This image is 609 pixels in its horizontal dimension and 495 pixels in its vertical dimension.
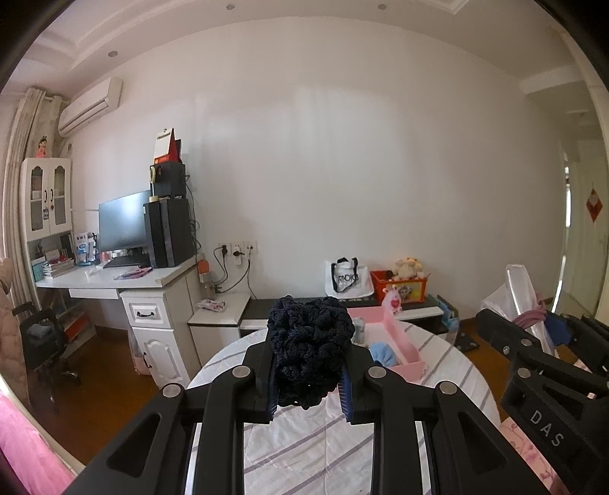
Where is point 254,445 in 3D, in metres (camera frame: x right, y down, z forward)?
(-0.079, 0.262, 0.272)

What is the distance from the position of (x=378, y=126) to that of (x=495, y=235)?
149.8cm

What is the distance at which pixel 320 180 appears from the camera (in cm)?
155.8

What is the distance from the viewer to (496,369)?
3.974ft

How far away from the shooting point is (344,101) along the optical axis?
4.651 feet

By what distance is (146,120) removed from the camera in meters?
1.325

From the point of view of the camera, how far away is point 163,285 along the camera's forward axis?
1.074m

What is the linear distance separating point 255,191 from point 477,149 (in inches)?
77.56

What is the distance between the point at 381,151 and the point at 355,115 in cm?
33.7

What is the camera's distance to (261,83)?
1342 mm

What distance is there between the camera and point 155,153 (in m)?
1.184

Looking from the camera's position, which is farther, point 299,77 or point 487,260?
point 487,260

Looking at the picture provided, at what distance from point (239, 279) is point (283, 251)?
38.6 centimetres

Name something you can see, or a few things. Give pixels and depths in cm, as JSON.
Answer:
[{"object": "round table", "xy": [449, 366], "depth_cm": 39.9}, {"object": "desk", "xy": [114, 277], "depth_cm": 107.8}]

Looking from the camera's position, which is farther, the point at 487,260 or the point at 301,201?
the point at 487,260

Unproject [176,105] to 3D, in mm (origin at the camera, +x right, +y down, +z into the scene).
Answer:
(-1031, -1275, 1325)

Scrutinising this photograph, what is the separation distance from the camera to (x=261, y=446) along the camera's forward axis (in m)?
0.271

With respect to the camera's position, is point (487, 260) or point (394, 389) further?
point (487, 260)
